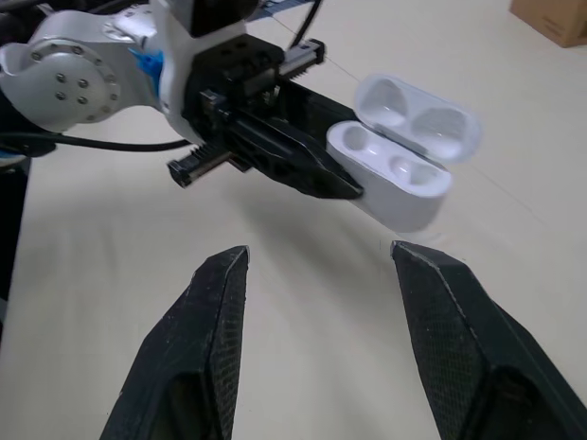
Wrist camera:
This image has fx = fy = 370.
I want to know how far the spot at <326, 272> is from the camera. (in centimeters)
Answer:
26.5 centimeters
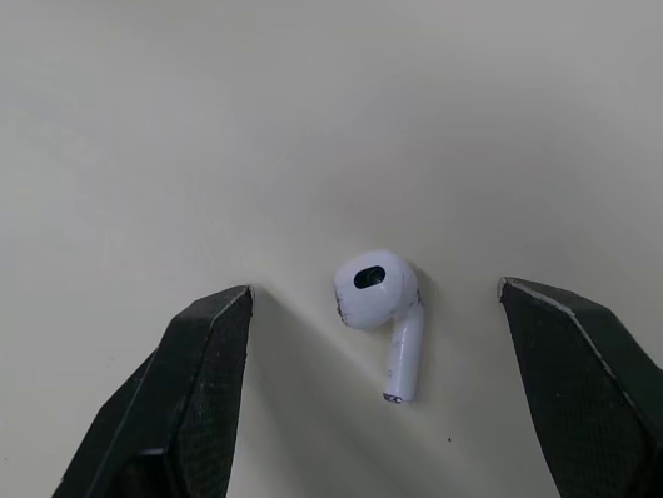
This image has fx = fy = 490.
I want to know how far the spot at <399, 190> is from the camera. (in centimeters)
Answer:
10.5 centimeters
